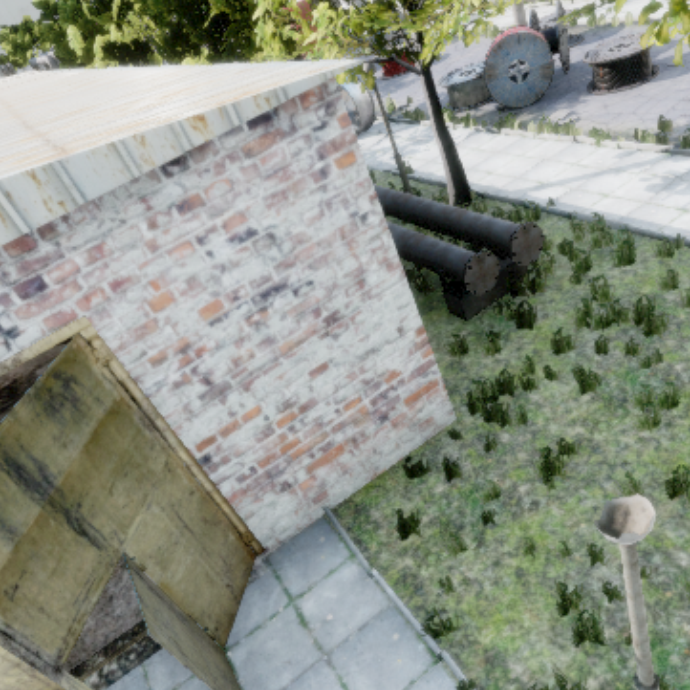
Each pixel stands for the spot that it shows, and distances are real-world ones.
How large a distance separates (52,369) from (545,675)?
5.66 m

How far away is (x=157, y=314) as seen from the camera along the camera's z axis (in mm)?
6796

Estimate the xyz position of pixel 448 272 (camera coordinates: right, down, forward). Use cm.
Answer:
(187, -124, 1097)

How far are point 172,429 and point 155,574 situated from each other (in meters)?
1.64

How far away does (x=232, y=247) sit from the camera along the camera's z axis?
6.92 metres

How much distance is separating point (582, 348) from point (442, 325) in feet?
9.36

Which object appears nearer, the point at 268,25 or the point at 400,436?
the point at 400,436

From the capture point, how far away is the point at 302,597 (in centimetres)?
763

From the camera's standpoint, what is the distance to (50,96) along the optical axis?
14256 millimetres

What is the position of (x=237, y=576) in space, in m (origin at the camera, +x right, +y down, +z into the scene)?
(-1.39, 3.06, 7.89)

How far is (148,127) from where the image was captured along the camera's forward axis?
6.20 m

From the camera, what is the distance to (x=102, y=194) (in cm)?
600

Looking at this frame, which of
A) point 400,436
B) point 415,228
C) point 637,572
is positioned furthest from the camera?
point 415,228

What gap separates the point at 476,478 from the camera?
8138mm

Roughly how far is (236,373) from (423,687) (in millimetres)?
4106

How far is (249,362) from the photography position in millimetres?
7433

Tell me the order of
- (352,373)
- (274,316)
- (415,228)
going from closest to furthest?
(274,316) → (352,373) → (415,228)

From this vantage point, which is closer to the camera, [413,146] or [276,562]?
[276,562]

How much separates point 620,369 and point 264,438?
528 cm

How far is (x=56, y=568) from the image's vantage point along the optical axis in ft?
18.1

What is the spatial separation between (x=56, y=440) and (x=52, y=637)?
68.7 inches

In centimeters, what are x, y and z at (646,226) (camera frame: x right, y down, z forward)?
(588, -226, 1172)
